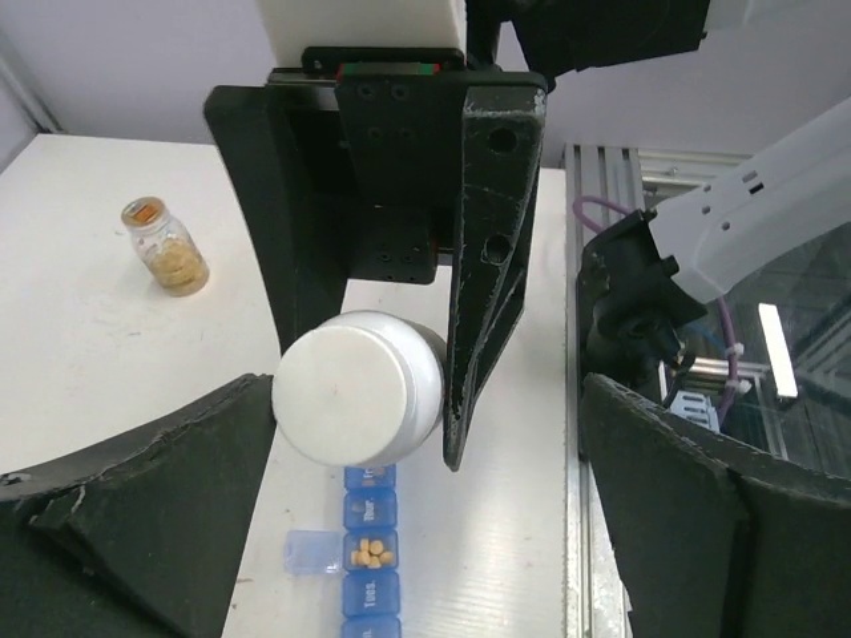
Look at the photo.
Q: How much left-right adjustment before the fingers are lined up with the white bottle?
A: Left 0.7 inches.
